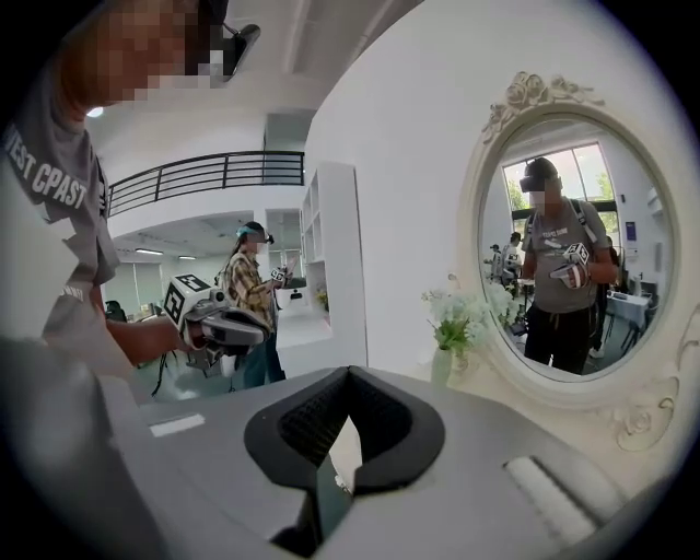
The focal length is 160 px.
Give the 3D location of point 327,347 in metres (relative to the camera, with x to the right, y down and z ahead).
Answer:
(-0.158, 0.442, 1.065)

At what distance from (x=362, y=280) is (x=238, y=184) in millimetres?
3161

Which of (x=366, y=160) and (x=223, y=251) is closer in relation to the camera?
(x=366, y=160)

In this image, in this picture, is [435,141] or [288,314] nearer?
[435,141]

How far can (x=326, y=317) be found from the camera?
145.8cm

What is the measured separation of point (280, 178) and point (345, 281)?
2996 millimetres

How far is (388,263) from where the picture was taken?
0.811m

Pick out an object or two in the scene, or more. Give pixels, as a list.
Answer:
- oval mirror [569,275]

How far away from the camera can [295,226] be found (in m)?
3.992

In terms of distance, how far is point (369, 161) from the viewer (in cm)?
83.7

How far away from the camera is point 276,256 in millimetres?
3934

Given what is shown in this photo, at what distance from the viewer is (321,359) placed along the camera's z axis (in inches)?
41.47

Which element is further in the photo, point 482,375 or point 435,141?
point 435,141

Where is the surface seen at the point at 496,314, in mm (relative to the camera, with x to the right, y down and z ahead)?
(389, 87, 354)

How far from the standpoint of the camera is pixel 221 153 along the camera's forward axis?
7.316 feet

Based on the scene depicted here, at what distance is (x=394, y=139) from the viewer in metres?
0.608

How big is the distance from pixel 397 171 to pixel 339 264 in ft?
2.040

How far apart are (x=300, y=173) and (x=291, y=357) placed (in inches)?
134.12
